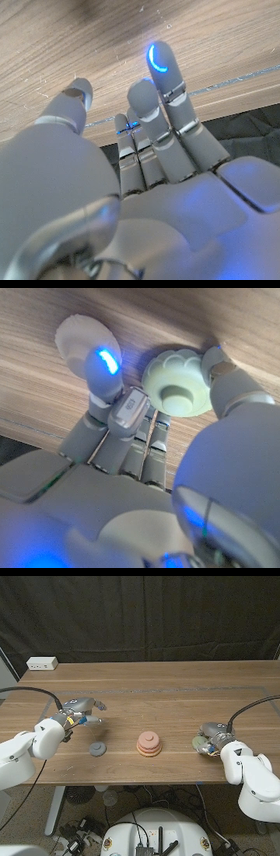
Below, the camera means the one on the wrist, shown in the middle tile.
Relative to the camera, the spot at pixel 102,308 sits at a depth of 11.9 cm.
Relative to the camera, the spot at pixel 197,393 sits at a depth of 12.6 cm.
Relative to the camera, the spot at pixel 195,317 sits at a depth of 10.8 cm.
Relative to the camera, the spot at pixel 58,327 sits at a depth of 13.0 cm.
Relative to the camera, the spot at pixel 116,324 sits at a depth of 12.6 cm.
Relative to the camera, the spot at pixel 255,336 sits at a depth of 10.8 cm.
